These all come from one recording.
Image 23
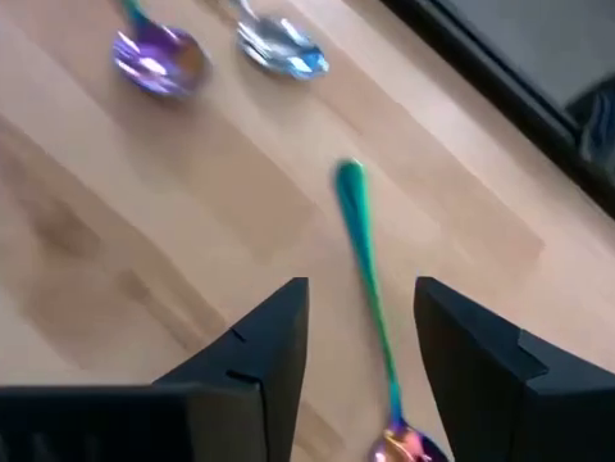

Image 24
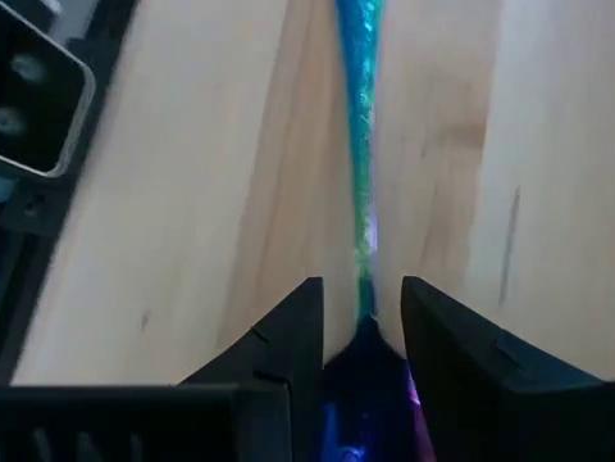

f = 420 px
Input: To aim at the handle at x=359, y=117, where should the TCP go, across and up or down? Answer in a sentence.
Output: Move the gripper 0.2 cm to the left and 4.2 cm up.
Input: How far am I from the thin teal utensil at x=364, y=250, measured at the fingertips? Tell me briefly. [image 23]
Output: Close to 11.3 cm.
